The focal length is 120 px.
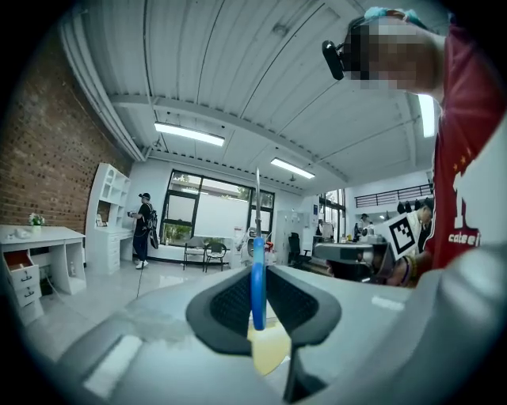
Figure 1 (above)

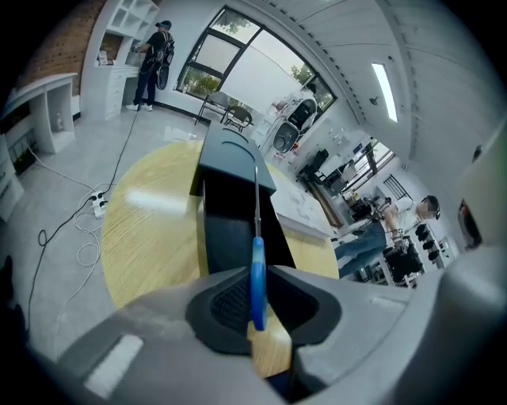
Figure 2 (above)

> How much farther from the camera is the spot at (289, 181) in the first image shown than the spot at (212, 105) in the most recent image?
2.01 m
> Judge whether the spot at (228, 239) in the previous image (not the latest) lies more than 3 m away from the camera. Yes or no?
yes
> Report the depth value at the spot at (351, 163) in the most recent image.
3.88 m
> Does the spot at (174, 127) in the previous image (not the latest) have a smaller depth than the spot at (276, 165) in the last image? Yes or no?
yes
